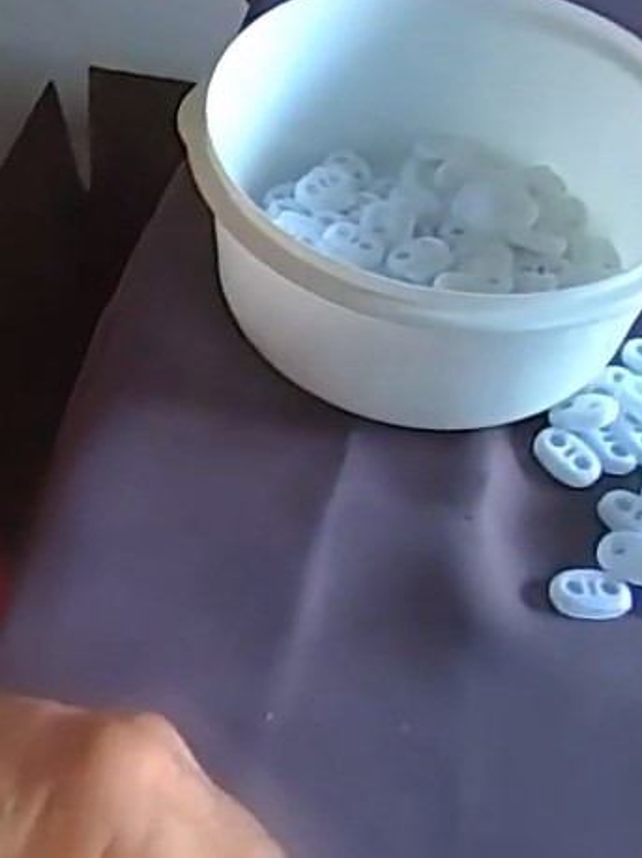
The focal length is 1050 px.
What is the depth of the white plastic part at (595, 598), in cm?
30.5
